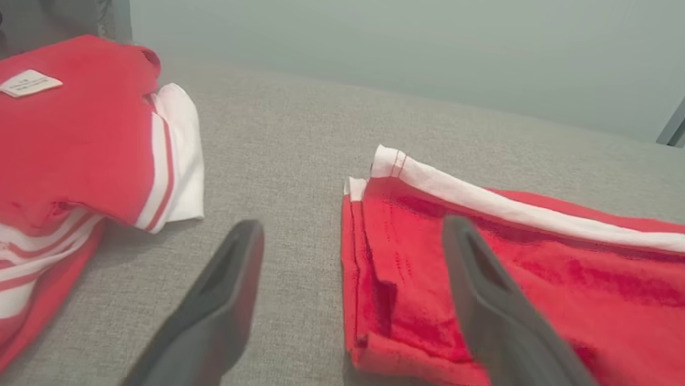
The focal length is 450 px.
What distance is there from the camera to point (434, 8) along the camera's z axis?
675 millimetres

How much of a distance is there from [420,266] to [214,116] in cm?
19.9

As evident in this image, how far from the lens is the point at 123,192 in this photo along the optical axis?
8.04 inches

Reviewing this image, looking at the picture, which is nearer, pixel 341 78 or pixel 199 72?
pixel 199 72

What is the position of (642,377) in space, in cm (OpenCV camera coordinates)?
(11.7, 7.2, 17.3)

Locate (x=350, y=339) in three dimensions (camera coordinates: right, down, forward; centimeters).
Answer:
(0.4, 6.5, 20.5)

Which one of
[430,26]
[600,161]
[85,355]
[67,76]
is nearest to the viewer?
[85,355]

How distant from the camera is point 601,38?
2.278 feet

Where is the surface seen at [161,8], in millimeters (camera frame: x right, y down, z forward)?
(-283, -289, 701)

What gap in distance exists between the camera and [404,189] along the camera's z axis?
0.860ft

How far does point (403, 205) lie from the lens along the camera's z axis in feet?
0.87

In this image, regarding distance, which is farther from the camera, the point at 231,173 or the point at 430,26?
the point at 430,26

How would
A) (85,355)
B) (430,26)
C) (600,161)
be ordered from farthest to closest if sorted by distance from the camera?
(430,26)
(600,161)
(85,355)

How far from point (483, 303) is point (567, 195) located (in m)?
0.29

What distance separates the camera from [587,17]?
0.68 m

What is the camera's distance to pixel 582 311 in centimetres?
21.7

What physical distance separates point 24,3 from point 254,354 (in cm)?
176.5

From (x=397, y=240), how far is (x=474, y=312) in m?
0.16

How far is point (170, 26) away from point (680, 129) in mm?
912

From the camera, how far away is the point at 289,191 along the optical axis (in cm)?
27.8

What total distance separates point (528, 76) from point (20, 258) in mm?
740

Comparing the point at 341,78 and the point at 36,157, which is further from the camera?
the point at 341,78

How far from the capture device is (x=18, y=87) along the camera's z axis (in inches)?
9.33
